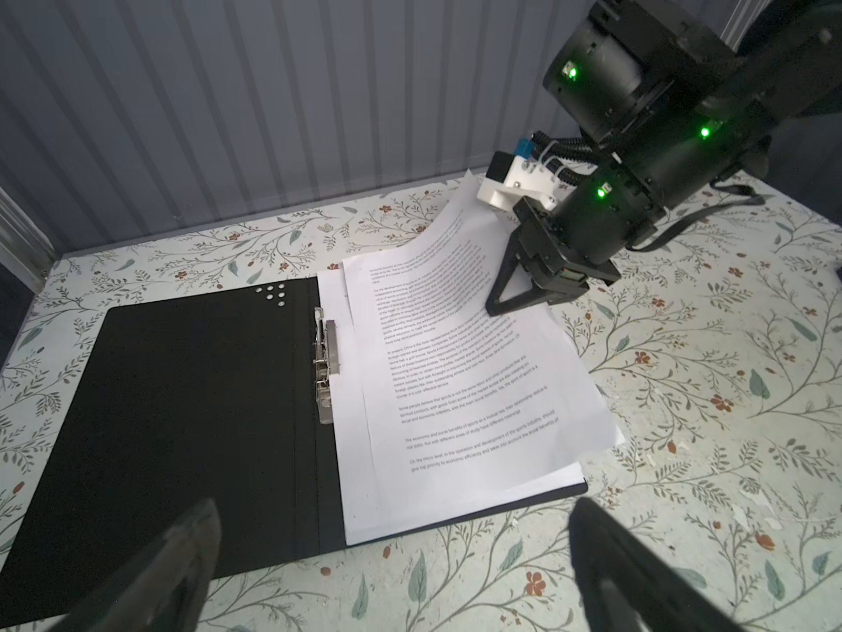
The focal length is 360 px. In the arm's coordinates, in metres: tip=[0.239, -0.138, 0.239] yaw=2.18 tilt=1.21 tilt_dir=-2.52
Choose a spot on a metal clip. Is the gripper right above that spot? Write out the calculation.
Metal clip: at (327, 356)
Where the gripper would land: (403, 612)
Error right in the picture ≈ -0.078 m
Error up in the picture ≈ 0.208 m
Picture right, in the arm's axes = (cos(yaw), sin(yaw)) = (cos(2.18), sin(2.18)) = (-0.572, 0.820)
Picture up, in the arm's axes = (-sin(yaw), cos(yaw)) = (-0.820, -0.572)
Move = error right · picture right + error up · picture up = -0.078 · (-0.572, 0.820) + 0.208 · (-0.820, -0.572) = (-0.126, -0.183) m
Target = tip + move = (0.239, -0.138) + (-0.126, -0.183) = (0.113, -0.321) m
Length of the move = √((-0.126)² + (-0.183)²) = 0.222 m
Lined up (within 0.02 m)? 0.222 ≥ 0.02, so no
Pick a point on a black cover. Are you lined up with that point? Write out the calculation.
Black cover: at (190, 422)
Where the gripper would land: (403, 612)
Error right in the picture ≈ -0.211 m
Error up in the picture ≈ 0.143 m
Picture right, in the arm's axes = (cos(yaw), sin(yaw)) = (cos(2.18), sin(2.18)) = (-0.572, 0.820)
Picture up, in the arm's axes = (-sin(yaw), cos(yaw)) = (-0.820, -0.572)
Move = error right · picture right + error up · picture up = -0.211 · (-0.572, 0.820) + 0.143 · (-0.820, -0.572) = (0.003, -0.255) m
Target = tip + move = (0.239, -0.138) + (0.003, -0.255) = (0.242, -0.393) m
Length of the move = √(0.003² + (-0.255)²) = 0.255 m
Lined up (within 0.02 m)? 0.255 ≥ 0.02, so no
